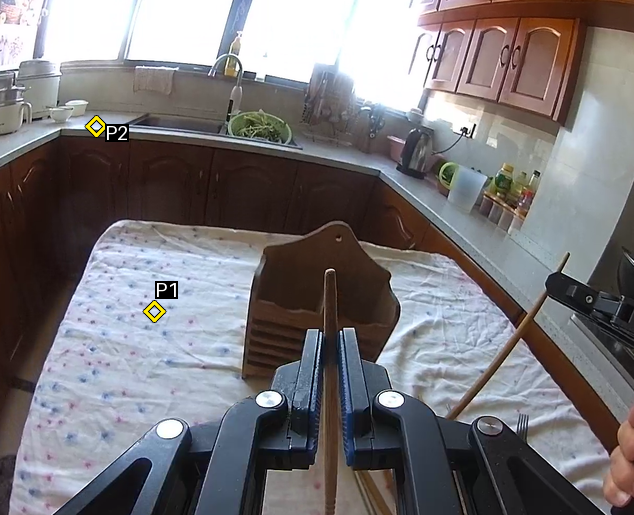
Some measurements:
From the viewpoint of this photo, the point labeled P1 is 40.1cm away.
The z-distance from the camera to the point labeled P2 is 104.4cm.
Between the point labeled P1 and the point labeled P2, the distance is 114.2cm.
